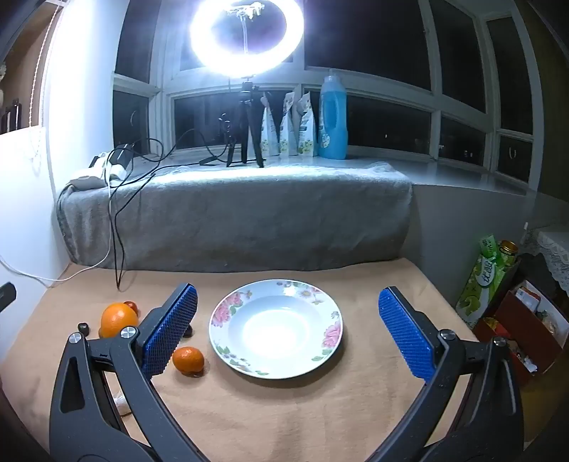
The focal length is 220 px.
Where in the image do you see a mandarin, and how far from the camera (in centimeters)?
(189,360), 20.4 centimeters

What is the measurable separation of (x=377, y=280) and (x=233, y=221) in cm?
28.7

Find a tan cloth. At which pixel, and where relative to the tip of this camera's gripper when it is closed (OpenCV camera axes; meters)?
[285,409], offset (-0.003, 0.162, 0.044)

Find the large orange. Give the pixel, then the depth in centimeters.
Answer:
[117, 319], 21.5 centimeters

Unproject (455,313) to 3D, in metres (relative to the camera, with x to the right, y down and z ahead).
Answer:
(0.281, 0.147, 0.261)

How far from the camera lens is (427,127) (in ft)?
3.509

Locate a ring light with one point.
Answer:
(247, 39)

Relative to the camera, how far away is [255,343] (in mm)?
264

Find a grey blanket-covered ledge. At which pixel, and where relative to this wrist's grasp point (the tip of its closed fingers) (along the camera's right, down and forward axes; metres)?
(231,213), offset (-0.095, -0.056, 0.240)

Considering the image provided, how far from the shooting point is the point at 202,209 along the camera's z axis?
362 millimetres

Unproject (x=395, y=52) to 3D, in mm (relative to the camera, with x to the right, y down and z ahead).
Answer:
(633, -1004, 858)

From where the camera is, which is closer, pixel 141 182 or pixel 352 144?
pixel 141 182

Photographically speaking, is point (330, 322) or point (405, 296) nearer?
point (330, 322)

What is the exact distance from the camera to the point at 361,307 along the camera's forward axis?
321mm

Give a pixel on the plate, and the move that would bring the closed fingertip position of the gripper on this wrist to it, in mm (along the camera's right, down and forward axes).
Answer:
[276, 327], offset (-16, 111, 161)

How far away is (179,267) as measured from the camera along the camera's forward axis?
0.407 m

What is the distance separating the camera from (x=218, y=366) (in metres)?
0.228

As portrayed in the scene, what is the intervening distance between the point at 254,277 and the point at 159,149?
0.943 m

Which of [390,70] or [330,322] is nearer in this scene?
[330,322]

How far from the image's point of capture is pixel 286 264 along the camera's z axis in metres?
0.423

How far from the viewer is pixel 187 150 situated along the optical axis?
103.1 cm

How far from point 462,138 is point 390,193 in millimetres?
1372

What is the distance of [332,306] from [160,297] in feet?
0.980
